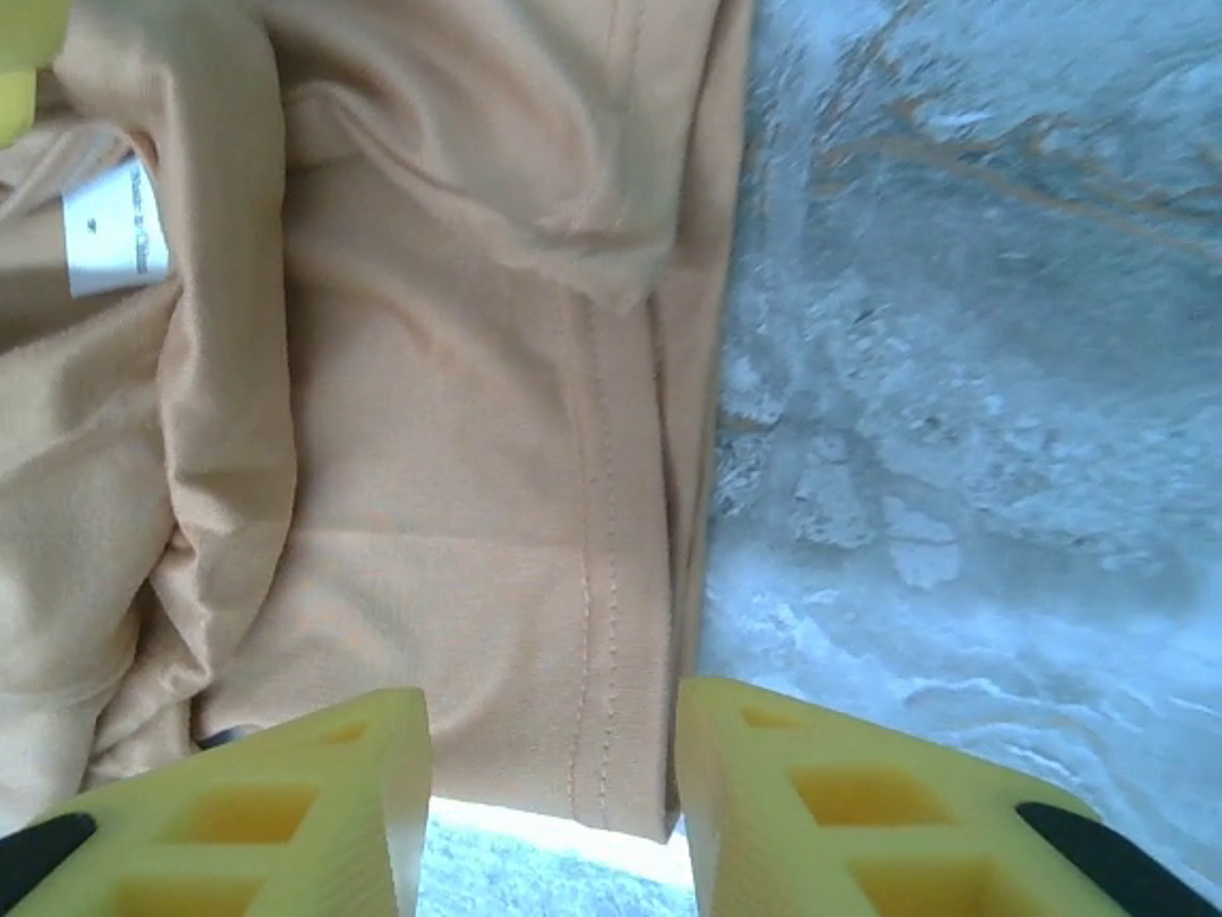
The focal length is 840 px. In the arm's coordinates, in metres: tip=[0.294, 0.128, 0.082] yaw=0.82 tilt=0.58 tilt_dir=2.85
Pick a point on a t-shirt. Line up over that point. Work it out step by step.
T-shirt: at (465, 427)
Where the gripper would land: (646, 620)
Offset right in the picture: about -0.036 m
Offset up in the picture: about 0.037 m
Picture right, in the arm's axes = (cos(yaw), sin(yaw)) = (cos(0.82), sin(0.82)) = (0.682, 0.731)
Picture up, in the arm's axes = (-sin(yaw), cos(yaw)) = (-0.731, 0.682)
Move = offset right * picture right + offset up * picture up = -0.036 * (0.682, 0.731) + 0.037 * (-0.731, 0.682) = (-0.052, -0.001) m
Goal = tip + move = (0.294, 0.128) + (-0.052, -0.001) = (0.242, 0.127) m
Distance to move = sqrt((-0.052)^2 + (-0.001)^2) = 0.052 m
Lined up already (within 0.02 m)? 0.052 >= 0.02, so no
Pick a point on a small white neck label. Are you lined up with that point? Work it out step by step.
Small white neck label: at (116, 235)
Where the gripper would land: (646, 620)
Offset right in the picture: about -0.100 m
Offset up in the picture: about 0.076 m
Picture right, in the arm's axes = (cos(yaw), sin(yaw)) = (cos(0.82), sin(0.82)) = (0.682, 0.731)
Picture up, in the arm's axes = (-sin(yaw), cos(yaw)) = (-0.731, 0.682)
Move = offset right * picture right + offset up * picture up = -0.100 * (0.682, 0.731) + 0.076 * (-0.731, 0.682) = (-0.124, -0.021) m
Goal = tip + move = (0.294, 0.128) + (-0.124, -0.021) = (0.170, 0.107) m
Distance to move = sqrt((-0.124)^2 + (-0.021)^2) = 0.126 m
Lined up (within 0.02 m)? 0.126 >= 0.02, so no
